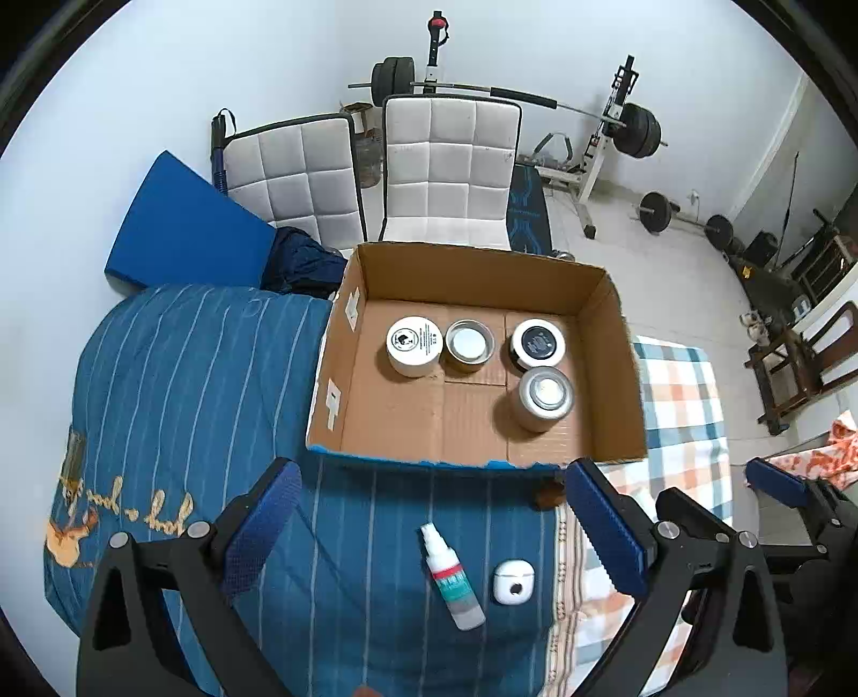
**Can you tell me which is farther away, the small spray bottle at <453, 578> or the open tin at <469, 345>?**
The open tin, it's more distant.

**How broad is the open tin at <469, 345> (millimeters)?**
65 mm, roughly.

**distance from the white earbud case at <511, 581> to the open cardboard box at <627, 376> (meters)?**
0.260 m

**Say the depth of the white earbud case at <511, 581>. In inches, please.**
The white earbud case at <511, 581> sits about 11.5 in away.

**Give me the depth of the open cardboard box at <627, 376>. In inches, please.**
Estimated at 12.7 in.

